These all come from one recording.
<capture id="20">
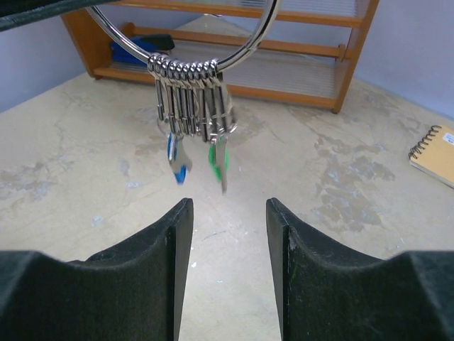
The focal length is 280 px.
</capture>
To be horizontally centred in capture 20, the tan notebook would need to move left.
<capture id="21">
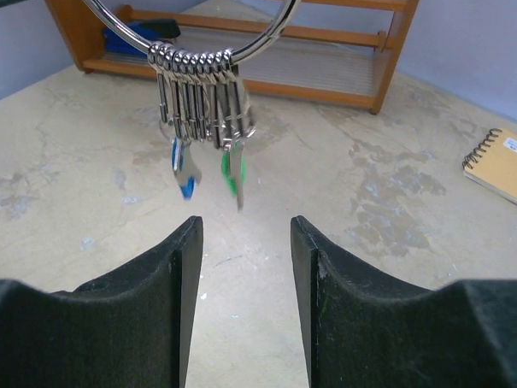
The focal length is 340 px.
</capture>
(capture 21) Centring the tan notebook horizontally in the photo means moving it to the left.
